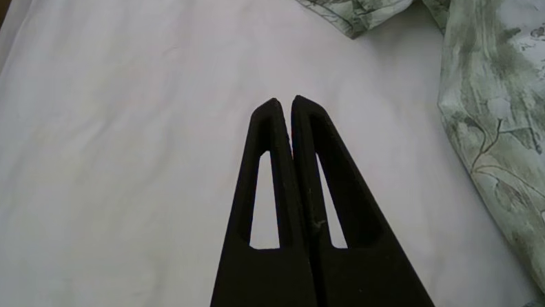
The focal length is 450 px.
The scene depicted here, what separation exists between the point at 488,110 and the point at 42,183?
1.137 ft

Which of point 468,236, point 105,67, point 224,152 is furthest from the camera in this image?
point 105,67

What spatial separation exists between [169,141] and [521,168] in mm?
249

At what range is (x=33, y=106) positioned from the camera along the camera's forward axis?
15.88 inches

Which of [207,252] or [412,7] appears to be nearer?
[207,252]

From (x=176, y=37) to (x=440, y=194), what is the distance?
27.1cm

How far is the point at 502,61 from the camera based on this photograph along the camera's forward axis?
335mm

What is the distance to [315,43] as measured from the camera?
38.5 cm

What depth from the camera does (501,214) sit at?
0.873 feet

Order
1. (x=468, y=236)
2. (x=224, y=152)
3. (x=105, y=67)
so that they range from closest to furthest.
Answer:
1. (x=468, y=236)
2. (x=224, y=152)
3. (x=105, y=67)

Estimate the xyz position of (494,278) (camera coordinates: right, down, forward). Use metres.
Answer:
(0.128, 0.072, 0.269)

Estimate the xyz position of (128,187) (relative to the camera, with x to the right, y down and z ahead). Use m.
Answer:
(-0.113, 0.027, 0.342)

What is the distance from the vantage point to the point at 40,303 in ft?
1.021

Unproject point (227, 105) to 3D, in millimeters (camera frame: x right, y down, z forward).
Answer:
(-39, -40, 365)

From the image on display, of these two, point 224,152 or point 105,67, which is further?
point 105,67

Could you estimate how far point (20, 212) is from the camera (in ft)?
1.144

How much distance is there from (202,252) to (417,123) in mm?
179

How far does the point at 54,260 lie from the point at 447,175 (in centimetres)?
28.6

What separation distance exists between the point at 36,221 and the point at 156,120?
12.3 cm

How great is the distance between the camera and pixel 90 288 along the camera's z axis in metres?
0.311

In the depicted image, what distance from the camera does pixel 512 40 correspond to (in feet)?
1.126

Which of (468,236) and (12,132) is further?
(12,132)

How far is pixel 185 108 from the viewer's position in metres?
0.371
